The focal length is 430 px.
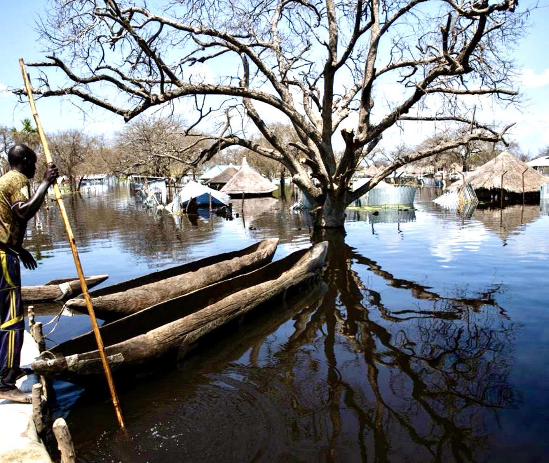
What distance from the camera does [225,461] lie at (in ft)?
12.3

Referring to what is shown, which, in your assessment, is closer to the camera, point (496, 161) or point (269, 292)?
point (269, 292)

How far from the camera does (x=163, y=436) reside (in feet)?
13.6

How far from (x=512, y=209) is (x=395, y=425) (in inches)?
1013

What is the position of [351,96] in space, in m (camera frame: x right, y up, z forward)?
(3.30, 5.80, 18.55)

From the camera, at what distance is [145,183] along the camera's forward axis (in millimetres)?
39812

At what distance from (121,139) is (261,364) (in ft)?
240

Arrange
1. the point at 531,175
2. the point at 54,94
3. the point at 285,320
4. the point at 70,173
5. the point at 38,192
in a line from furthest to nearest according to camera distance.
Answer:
1. the point at 70,173
2. the point at 531,175
3. the point at 54,94
4. the point at 285,320
5. the point at 38,192

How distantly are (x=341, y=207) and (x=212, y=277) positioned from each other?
10.9 metres

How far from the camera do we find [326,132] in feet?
54.3

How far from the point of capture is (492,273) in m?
10.1

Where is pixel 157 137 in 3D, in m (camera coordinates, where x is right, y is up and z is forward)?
(-12.35, 9.94, 45.59)

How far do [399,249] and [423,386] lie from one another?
30.4 ft

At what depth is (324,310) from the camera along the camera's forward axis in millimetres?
7996

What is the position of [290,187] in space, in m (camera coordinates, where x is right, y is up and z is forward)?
(2.66, 7.47, 72.94)

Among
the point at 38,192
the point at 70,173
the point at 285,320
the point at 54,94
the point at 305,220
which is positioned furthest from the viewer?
the point at 70,173

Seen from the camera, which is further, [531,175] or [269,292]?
[531,175]

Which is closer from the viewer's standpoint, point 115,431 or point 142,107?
point 115,431

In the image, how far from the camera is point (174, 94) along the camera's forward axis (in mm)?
12836

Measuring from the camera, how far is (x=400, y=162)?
661 inches

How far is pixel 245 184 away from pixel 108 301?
128ft

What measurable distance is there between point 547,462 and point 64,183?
86.7 metres

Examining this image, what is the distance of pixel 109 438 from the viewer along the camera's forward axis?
13.6ft
